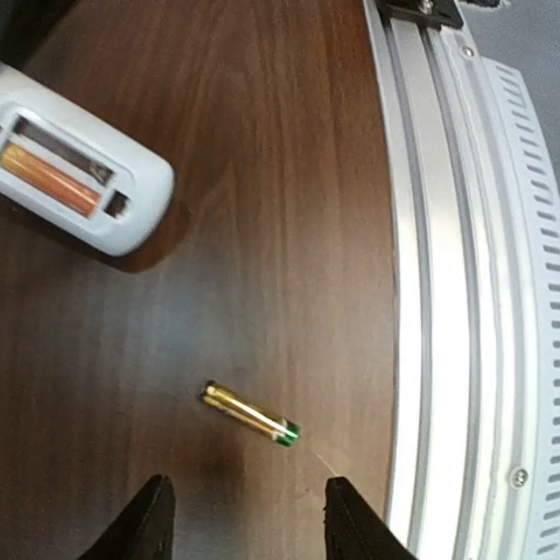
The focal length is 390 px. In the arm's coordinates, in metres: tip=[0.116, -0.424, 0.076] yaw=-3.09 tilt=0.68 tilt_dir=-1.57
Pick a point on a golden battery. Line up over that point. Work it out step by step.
Golden battery: pixel (274, 426)
Going straight down, the gripper lands at: (241, 455)
Offset right in the image ~ 0.013 m
Offset up in the image ~ 0.013 m
Image right, in the arm's axes = (cos(yaw), sin(yaw)) = (cos(-3.09), sin(-3.09)) = (-0.999, -0.052)
Image up, in the arm's axes = (-sin(yaw), cos(yaw)) = (0.052, -0.999)
Move = offset right * image right + offset up * image up = 0.013 * (-0.999, -0.052) + 0.013 * (0.052, -0.999) = (-0.012, -0.014) m
Goal = tip + move = (0.116, -0.424) + (-0.012, -0.014) = (0.104, -0.438) m
Distance to move = sqrt((-0.012)**2 + (-0.014)**2) = 0.018 m
Lined up before moving (within 0.02 m)? 0.018 < 0.02, so yes
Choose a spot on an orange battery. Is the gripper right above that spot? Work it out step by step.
Orange battery: pixel (46, 177)
Going straight down, the gripper lands at: (241, 455)
Offset right in the image ~ -0.076 m
Offset up in the image ~ 0.100 m
Image right, in the arm's axes = (cos(yaw), sin(yaw)) = (cos(-3.09), sin(-3.09)) = (-0.999, -0.052)
Image up, in the arm's axes = (-sin(yaw), cos(yaw)) = (0.052, -0.999)
Move = offset right * image right + offset up * image up = -0.076 * (-0.999, -0.052) + 0.100 * (0.052, -0.999) = (0.081, -0.096) m
Goal = tip + move = (0.116, -0.424) + (0.081, -0.096) = (0.197, -0.520) m
Distance to move = sqrt(0.081**2 + (-0.096)**2) = 0.126 m
Lined up (within 0.02 m)? 0.126 >= 0.02, so no
